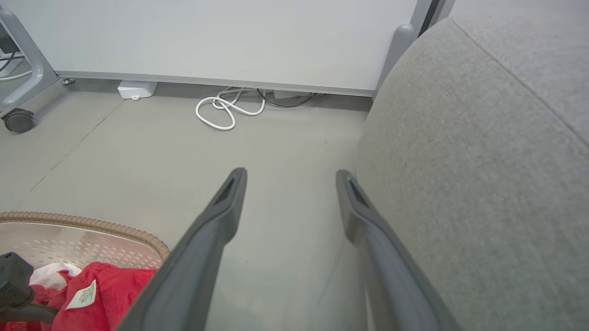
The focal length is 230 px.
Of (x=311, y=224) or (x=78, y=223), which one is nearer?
(x=78, y=223)

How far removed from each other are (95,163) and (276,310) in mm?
509

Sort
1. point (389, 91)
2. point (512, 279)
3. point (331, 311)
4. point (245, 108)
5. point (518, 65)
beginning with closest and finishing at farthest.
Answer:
1. point (512, 279)
2. point (518, 65)
3. point (389, 91)
4. point (331, 311)
5. point (245, 108)

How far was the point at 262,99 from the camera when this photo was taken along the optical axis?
684mm

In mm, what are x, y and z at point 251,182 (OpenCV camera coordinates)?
(-87, 39, 488)

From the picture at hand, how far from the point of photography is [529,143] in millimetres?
107

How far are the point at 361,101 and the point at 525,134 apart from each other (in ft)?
2.051

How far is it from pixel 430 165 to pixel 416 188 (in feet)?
0.071

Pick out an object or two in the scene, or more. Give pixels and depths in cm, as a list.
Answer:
- grey fabric seat (483, 161): 12.3 cm

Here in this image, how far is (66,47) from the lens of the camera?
0.564m

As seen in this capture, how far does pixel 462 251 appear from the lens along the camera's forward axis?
11.9 centimetres

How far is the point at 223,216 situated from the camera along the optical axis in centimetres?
7.7

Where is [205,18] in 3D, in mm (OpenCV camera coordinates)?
(-193, -327, 495)

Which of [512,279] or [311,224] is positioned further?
[311,224]

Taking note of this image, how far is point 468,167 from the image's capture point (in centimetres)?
13.1

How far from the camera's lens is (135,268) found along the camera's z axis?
293 mm

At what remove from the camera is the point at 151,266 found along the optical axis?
0.282m

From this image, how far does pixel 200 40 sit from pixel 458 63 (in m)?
0.548
